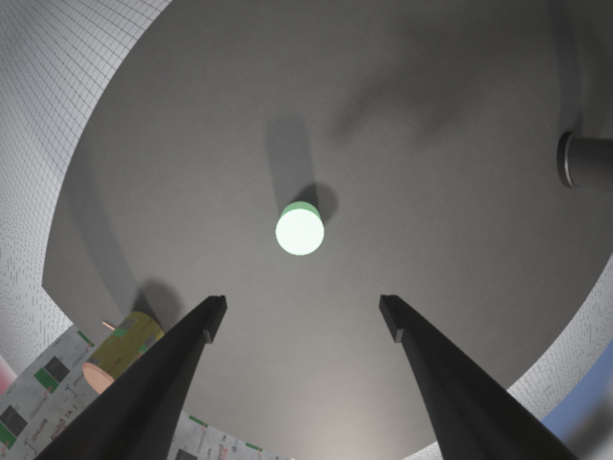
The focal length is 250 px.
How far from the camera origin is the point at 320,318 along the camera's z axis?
28.9 cm

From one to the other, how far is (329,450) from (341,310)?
0.39m

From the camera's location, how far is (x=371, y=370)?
317 mm

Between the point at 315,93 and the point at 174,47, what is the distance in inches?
6.64

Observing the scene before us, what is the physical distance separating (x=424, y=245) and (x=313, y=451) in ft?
1.60

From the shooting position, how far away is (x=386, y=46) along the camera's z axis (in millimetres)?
205

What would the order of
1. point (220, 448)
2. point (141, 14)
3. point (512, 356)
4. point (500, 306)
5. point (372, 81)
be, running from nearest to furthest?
point (372, 81) < point (500, 306) < point (512, 356) < point (220, 448) < point (141, 14)

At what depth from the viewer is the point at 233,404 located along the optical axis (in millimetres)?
341

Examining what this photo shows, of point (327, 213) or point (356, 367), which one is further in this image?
point (356, 367)

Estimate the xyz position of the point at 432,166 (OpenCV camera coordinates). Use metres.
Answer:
(0.134, -0.068, 0.241)

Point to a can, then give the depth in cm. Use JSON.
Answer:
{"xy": [121, 350], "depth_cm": 21.3}

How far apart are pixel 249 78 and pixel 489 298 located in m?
0.41

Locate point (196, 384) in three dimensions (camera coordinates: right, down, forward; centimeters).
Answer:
(-17.6, 24.9, 32.8)

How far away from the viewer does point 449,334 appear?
0.30 metres

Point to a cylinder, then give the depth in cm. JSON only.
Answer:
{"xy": [300, 228], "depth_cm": 21.8}

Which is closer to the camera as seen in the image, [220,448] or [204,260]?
[204,260]

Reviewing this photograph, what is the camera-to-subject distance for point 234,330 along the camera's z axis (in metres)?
0.29

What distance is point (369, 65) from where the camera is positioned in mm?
212

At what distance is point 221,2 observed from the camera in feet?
0.61
